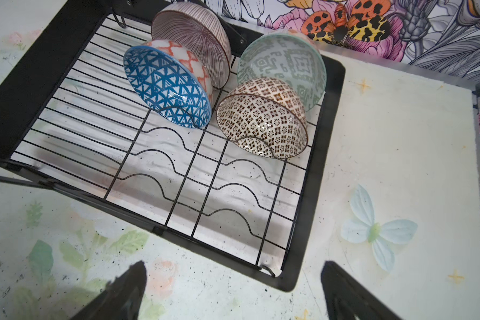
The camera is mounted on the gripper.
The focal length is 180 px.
Say the move that gets the fingers lined up with the pink-lined at x=194, y=36. Report lengths in cm. Round it. Answer in JSON. Count right and down as positive. -> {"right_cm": -6, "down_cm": -13}
How far forward of the tool tip is the pink-lined at x=194, y=36, along the tool axis? Report lengths in cm. Round it. Answer in JSON. -> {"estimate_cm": 27}
